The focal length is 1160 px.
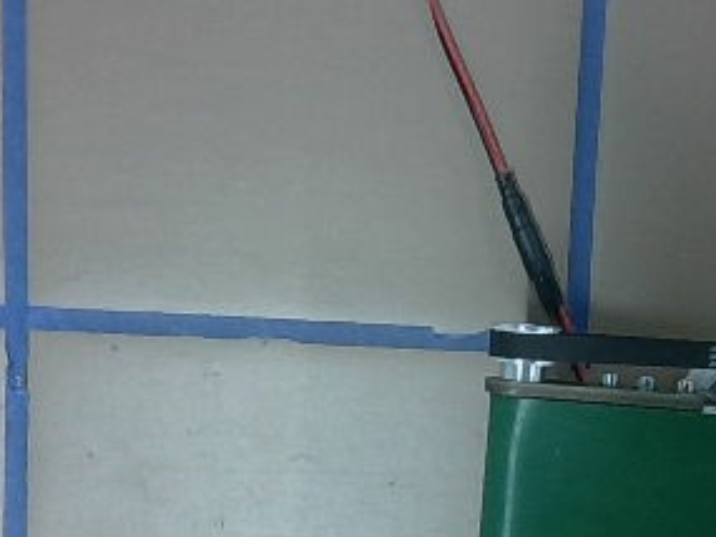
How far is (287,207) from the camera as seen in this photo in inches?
20.12

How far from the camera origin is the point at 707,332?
1.605 feet

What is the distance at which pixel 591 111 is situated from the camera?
0.50 metres

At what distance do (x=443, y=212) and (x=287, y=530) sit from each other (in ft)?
0.51

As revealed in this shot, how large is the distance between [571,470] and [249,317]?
6.38 inches

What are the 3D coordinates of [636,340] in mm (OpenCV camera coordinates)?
(105, 26, 432)

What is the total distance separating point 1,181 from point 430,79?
18.6 cm

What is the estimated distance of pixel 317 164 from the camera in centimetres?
51.0

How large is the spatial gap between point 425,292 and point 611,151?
99mm

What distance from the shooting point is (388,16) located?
506 mm

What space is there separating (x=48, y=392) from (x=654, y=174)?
0.28 meters

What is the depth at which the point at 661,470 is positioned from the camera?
0.42m

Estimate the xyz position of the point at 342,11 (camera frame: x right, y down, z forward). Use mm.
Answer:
(-5, -106, 508)

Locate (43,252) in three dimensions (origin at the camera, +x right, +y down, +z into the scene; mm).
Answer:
(-131, -6, 523)

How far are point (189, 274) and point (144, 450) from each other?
0.08 metres

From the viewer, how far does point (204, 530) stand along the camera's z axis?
0.52 metres

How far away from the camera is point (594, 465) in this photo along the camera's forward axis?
0.42m

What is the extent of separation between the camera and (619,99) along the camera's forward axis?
49.5cm
